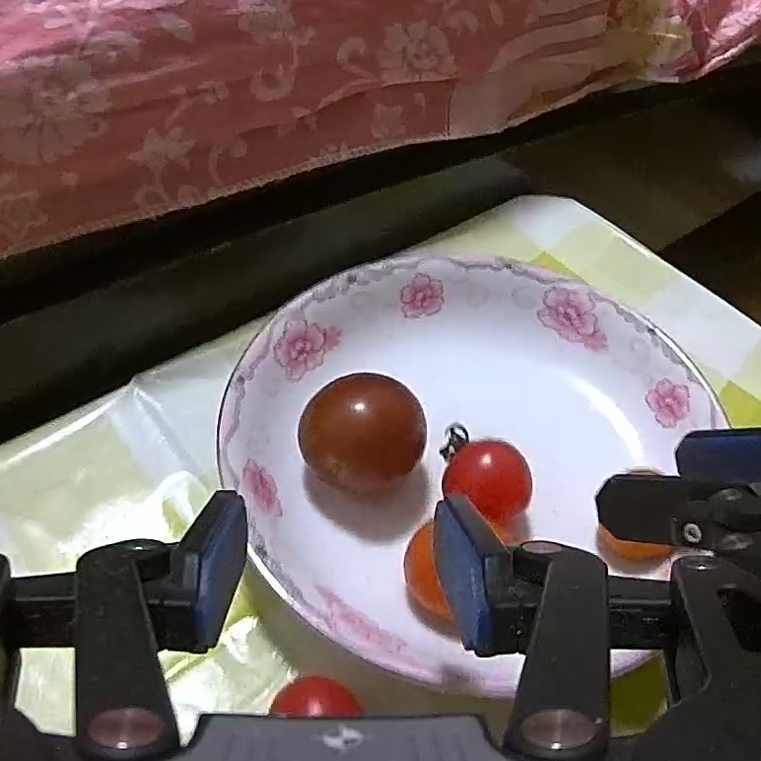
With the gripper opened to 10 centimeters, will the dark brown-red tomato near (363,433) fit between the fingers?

Yes.

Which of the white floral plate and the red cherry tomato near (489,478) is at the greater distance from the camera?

The white floral plate.

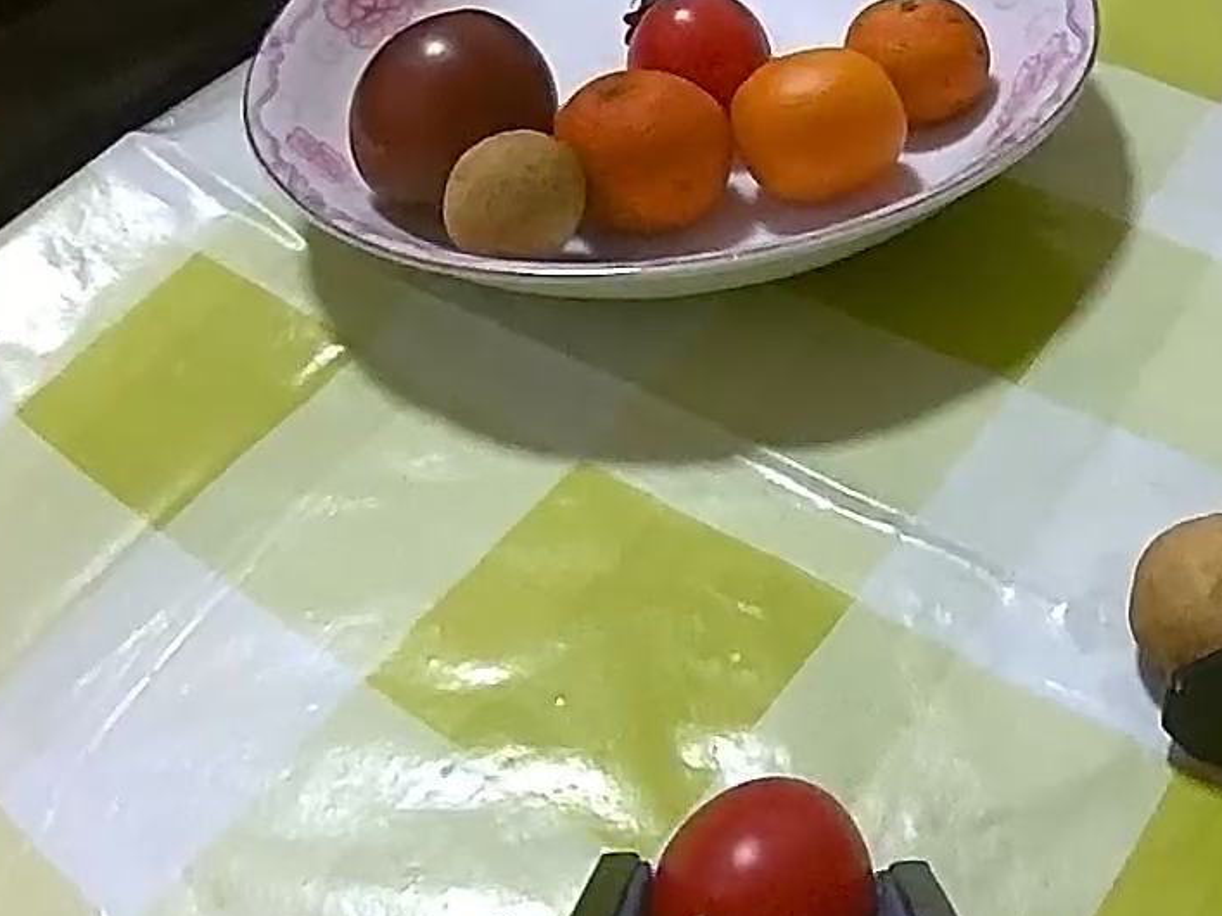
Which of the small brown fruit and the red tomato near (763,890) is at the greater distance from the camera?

The small brown fruit.

